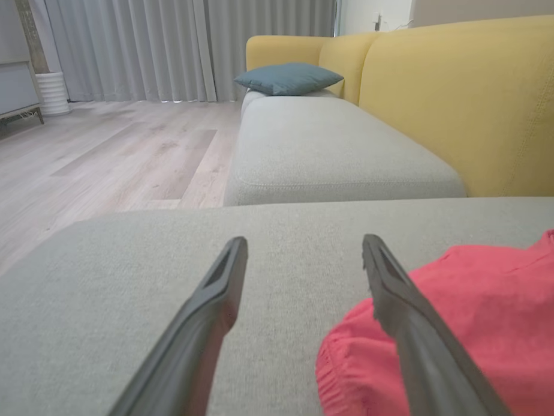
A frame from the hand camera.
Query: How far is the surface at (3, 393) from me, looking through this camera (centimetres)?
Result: I'd estimate 21.1 centimetres.
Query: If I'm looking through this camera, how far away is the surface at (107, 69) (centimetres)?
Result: It's about 344.1 centimetres away.
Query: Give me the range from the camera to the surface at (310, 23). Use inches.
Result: Close to 130.4 inches.
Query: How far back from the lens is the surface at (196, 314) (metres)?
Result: The depth is 0.072 metres.
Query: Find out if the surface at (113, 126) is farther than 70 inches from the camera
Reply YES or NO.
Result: YES.
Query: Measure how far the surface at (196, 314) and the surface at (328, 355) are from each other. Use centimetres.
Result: ~12.4 centimetres
